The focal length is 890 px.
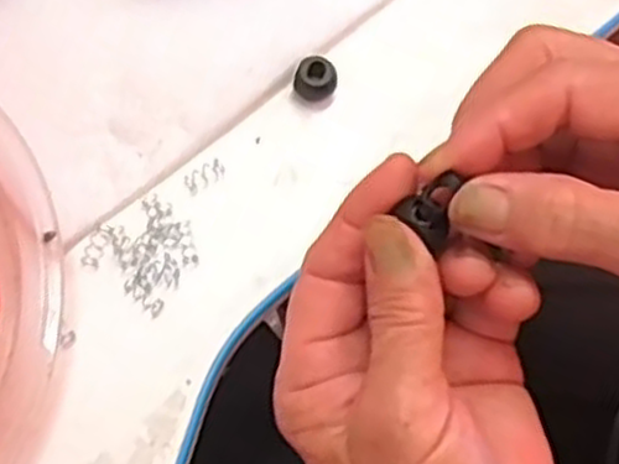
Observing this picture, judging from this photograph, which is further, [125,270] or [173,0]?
[173,0]

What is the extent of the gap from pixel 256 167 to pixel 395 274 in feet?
0.336

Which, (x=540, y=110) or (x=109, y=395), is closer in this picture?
(x=540, y=110)

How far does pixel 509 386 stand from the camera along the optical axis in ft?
0.960

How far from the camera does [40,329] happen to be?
318 millimetres

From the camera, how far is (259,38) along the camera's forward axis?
0.363 metres

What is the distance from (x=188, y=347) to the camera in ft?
1.060

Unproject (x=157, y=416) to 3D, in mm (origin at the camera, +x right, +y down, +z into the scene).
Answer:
(-54, 65, 314)

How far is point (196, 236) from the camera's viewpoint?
337 millimetres

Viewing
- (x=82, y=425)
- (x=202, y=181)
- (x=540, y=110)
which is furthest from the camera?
(x=202, y=181)

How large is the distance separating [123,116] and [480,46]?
0.505 ft

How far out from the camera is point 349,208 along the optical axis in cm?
27.8

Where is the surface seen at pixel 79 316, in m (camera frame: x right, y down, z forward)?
(-0.084, 0.031, 0.322)

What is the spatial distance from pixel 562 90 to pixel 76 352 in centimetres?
18.6

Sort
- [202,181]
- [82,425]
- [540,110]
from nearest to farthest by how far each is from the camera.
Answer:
[540,110] → [82,425] → [202,181]

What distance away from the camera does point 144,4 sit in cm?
36.4

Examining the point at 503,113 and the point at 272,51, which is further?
the point at 272,51

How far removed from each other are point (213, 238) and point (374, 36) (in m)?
0.114

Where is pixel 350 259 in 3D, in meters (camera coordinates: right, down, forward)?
(0.013, 0.008, 0.279)

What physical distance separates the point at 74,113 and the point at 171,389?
11.7 cm

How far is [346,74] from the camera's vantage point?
37.0 cm

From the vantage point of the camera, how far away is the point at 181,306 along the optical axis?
0.328 meters

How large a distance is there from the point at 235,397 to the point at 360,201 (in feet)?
0.595
